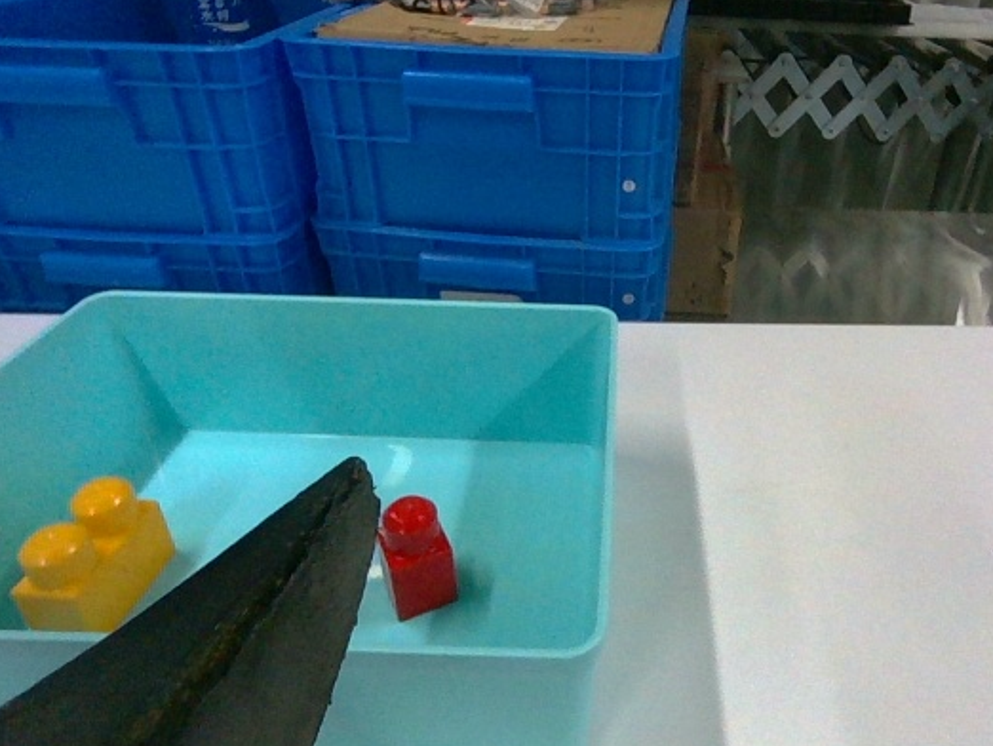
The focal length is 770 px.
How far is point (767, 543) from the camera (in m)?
0.43
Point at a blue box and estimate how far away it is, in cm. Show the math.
Location: (472, 139)
Edge pixels: (315, 143), (677, 115)
Apparent size = sqrt((677 - 315)**2 + (143 - 115)**2) = 363 px
Actual size ~ 30.3 cm
Depth = focal length * actual size / apparent size = 770 * 30.3 / 363 = 64.3 cm
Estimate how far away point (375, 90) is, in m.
0.61
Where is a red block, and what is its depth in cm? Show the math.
Location: (417, 554)
Edge pixels: (385, 562), (450, 548)
Apparent size = sqrt((450 - 385)**2 + (562 - 548)**2) = 66 px
Actual size ~ 3.0 cm
Depth = focal length * actual size / apparent size = 770 * 3.0 / 66 = 35.0 cm
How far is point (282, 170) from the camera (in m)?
0.64
